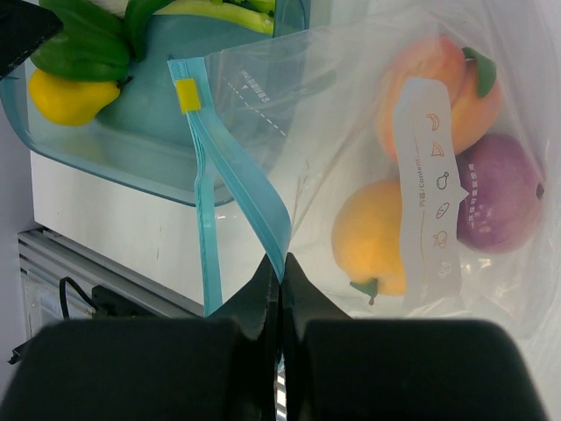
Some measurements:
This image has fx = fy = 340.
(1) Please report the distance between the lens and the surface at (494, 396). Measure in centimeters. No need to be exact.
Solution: The camera is 3 centimeters from the surface at (494, 396).
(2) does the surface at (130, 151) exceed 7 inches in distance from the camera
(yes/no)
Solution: yes
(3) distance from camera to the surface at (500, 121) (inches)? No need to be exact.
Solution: Maybe 10 inches.
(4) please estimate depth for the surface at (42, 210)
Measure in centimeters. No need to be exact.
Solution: 56 centimeters or so.
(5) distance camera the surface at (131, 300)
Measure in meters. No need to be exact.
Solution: Maybe 0.49 meters.
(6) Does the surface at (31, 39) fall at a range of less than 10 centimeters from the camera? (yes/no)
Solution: no
